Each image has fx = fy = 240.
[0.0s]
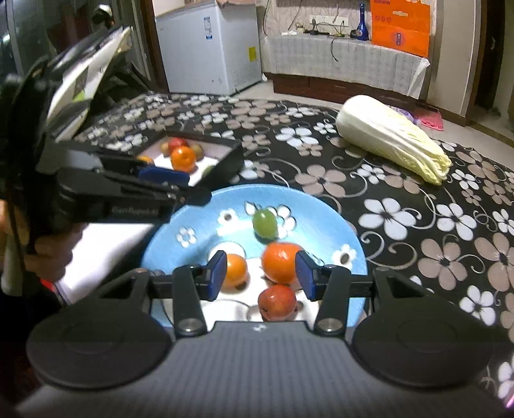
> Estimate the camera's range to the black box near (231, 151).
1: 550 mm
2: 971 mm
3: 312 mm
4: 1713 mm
3
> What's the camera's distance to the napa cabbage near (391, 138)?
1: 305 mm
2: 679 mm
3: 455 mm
1
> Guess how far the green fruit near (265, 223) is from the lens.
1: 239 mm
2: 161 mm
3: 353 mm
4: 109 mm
1
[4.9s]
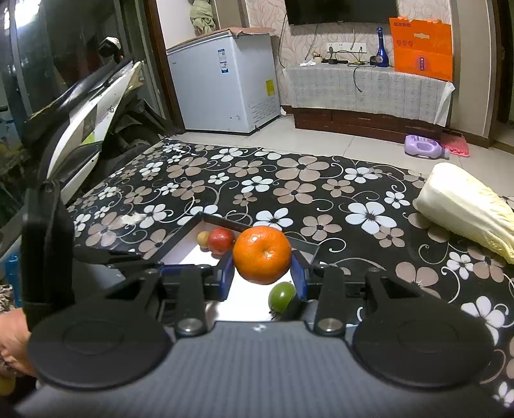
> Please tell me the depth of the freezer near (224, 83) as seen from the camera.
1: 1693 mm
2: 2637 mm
1
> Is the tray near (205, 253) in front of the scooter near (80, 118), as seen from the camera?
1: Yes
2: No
1
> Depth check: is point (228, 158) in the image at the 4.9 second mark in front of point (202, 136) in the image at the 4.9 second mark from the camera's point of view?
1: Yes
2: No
1
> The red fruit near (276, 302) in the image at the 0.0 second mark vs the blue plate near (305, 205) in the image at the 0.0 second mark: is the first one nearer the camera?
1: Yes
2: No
1
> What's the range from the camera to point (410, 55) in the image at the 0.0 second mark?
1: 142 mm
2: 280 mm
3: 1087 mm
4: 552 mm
3
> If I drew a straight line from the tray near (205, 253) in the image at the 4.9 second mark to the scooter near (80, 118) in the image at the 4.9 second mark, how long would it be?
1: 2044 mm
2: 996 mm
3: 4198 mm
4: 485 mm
2
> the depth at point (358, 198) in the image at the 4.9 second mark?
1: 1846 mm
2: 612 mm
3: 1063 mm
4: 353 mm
4
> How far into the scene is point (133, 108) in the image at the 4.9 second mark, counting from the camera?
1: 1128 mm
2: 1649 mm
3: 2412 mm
1
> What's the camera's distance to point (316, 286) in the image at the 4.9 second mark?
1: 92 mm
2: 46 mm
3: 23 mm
1
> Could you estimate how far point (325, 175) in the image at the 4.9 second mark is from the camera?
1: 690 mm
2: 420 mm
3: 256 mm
2
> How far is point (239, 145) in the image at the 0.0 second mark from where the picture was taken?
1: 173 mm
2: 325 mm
2
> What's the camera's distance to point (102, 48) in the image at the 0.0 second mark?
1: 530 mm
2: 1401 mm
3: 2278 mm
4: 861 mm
4
